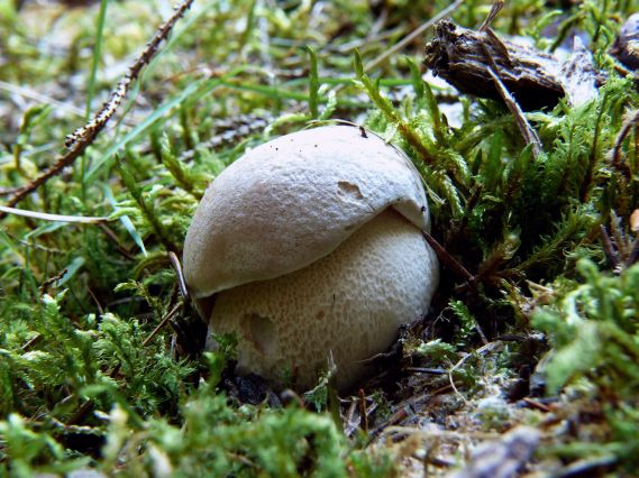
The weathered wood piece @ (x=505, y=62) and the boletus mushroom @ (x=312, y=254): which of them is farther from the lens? the weathered wood piece
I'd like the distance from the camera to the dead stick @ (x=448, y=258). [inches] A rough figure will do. 8 inches
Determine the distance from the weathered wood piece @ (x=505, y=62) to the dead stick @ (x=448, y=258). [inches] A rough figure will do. 3 inches
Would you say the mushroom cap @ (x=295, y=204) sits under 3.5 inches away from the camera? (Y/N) N
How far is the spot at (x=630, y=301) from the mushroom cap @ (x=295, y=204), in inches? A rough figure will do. 3 inches
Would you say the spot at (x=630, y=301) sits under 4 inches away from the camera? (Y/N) N
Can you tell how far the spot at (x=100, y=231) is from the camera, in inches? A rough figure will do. 10 inches
